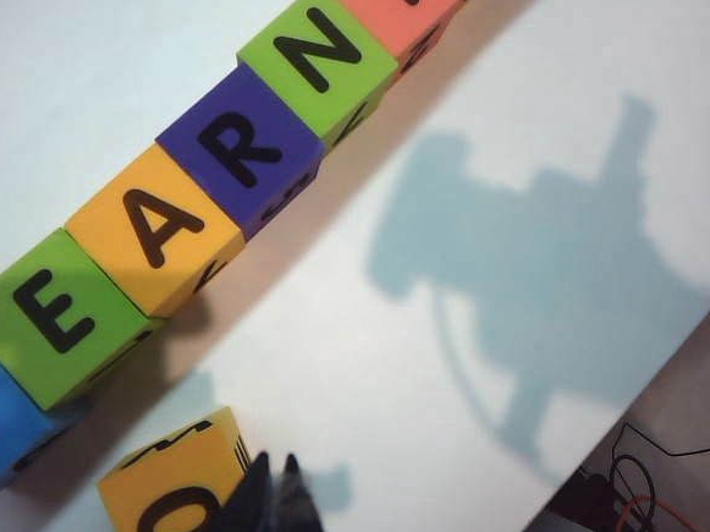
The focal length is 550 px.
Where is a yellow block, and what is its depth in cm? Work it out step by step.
Pixel: (152, 228)
Opposite edges: (110, 276), (202, 190)
Apparent span = sqrt((202 - 110)^2 + (276 - 190)^2) = 126 px
True span ≈ 4.4 cm
Distance = focal length * true span / apparent span = 550 * 4.4 / 126 = 19.2 cm
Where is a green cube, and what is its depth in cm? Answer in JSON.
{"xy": [54, 319], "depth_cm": 19.2}
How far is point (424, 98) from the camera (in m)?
0.297
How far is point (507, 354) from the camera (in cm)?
28.4
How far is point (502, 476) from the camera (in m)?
0.275
